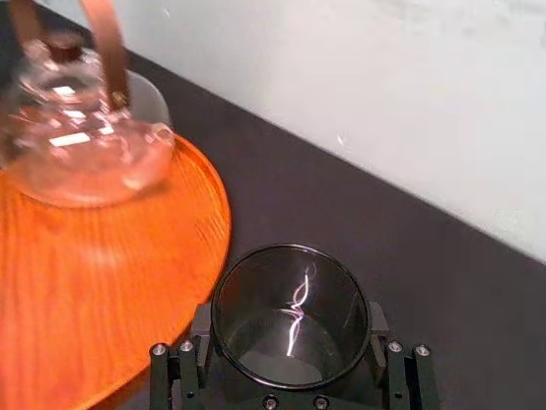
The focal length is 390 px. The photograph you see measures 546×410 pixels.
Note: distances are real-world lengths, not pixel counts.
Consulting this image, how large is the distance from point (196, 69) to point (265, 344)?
415 mm

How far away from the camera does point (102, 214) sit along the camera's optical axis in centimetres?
32.5

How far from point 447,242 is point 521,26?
176 mm

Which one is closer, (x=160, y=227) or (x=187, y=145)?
(x=160, y=227)

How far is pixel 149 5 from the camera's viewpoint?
0.52m

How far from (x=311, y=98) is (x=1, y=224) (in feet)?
1.01

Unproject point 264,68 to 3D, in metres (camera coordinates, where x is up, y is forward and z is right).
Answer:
(0.156, 0.439, -0.009)

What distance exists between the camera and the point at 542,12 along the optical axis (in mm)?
263

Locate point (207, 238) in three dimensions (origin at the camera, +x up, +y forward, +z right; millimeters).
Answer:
(-27, 317, -53)

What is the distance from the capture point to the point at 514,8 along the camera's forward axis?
271 millimetres

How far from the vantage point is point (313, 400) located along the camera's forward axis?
12.4 cm

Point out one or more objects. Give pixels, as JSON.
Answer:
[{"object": "glass", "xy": [291, 302]}]

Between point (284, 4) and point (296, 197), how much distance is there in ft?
0.64

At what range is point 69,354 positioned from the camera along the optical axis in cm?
23.6

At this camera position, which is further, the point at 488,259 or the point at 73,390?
the point at 488,259

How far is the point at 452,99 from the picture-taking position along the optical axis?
32.5cm

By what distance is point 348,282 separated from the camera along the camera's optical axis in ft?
0.60

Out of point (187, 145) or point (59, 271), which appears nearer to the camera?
point (59, 271)
